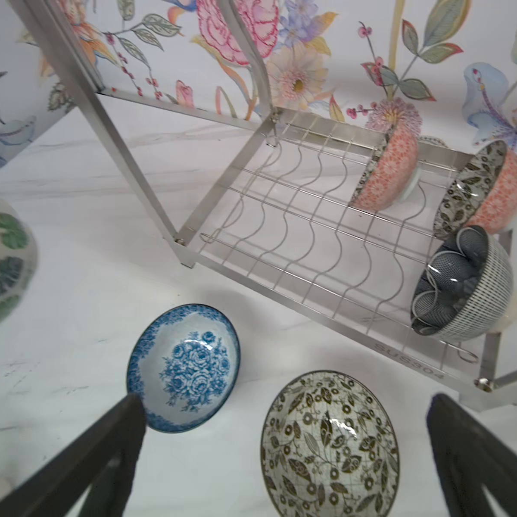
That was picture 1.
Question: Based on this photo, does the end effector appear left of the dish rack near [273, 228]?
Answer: No.

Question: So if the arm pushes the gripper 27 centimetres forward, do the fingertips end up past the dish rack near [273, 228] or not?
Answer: No.

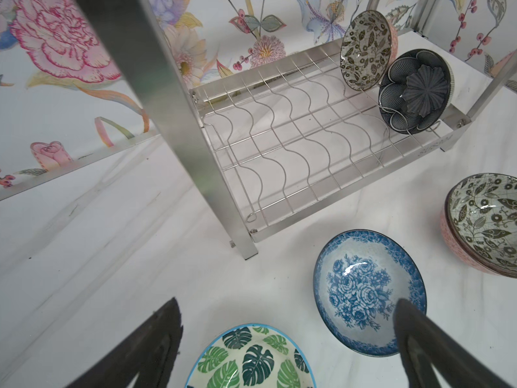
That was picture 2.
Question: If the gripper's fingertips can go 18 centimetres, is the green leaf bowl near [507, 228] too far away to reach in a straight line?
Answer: Yes.

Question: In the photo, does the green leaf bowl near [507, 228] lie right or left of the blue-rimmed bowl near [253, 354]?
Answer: Right.

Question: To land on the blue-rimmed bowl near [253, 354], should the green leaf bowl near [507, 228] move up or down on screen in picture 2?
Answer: Down.

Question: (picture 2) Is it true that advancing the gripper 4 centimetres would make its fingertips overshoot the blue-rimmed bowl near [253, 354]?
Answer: No.

